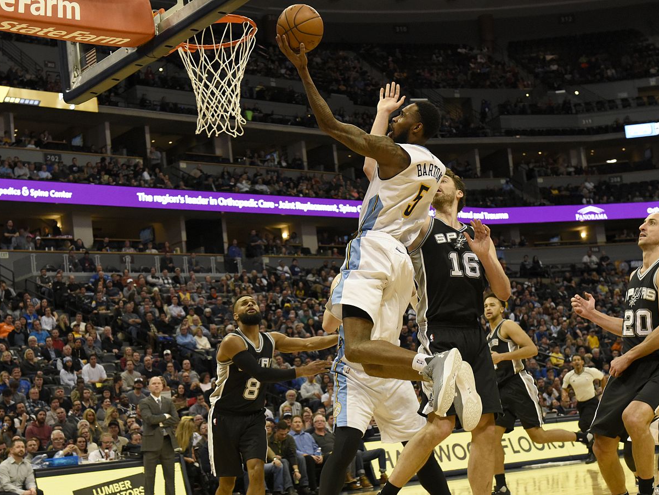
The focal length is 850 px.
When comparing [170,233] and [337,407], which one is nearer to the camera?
[337,407]

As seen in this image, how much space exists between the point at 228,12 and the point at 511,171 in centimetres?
3524

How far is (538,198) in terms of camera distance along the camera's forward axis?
3962 cm

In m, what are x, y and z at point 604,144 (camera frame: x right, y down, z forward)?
(13.44, -5.04, 41.41)

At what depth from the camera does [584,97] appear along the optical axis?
1676 inches

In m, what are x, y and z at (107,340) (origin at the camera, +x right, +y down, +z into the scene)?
(-5.01, 2.10, 19.06)

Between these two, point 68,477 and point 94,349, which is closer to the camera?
point 68,477

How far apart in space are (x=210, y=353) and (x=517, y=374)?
10.7 meters

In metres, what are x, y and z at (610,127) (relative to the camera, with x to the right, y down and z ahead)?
(13.28, -5.68, 40.04)

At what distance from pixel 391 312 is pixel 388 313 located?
0.03m

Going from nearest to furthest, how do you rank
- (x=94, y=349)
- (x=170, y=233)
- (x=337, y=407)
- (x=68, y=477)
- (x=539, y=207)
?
1. (x=337, y=407)
2. (x=68, y=477)
3. (x=94, y=349)
4. (x=170, y=233)
5. (x=539, y=207)

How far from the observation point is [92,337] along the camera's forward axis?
18.2 meters

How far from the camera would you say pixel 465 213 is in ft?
115

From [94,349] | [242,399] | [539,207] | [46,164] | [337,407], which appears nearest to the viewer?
[337,407]

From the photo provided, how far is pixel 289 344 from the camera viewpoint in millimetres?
7483

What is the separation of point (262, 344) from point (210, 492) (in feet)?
16.1

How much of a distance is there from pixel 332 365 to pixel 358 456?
7.00 meters

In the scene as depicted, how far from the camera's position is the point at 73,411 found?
1417 cm

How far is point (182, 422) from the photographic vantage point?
11.1 meters

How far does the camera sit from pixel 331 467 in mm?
5344

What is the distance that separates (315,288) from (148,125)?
1009 cm

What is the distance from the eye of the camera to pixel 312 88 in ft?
15.9

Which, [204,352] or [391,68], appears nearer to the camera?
[204,352]
